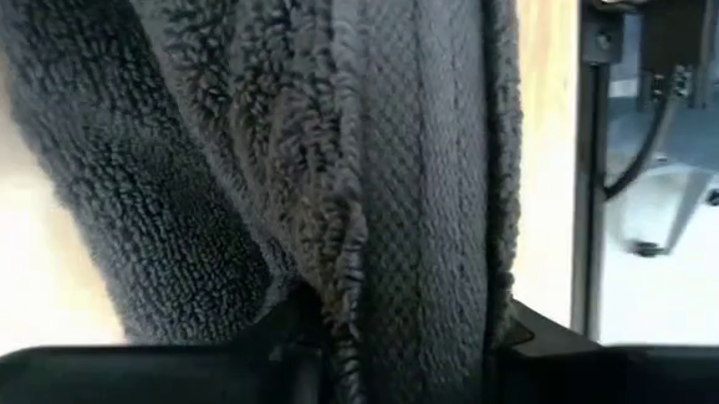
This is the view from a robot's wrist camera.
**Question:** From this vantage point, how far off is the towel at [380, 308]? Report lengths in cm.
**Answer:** 7 cm

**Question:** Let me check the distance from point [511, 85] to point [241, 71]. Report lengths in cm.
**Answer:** 6 cm

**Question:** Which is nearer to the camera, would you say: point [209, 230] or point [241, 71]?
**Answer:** point [241, 71]

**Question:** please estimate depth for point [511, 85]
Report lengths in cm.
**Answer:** 8 cm

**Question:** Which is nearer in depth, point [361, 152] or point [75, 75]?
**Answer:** point [361, 152]

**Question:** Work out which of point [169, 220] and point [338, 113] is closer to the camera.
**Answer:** point [338, 113]

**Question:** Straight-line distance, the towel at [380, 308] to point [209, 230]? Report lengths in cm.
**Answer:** 6 cm

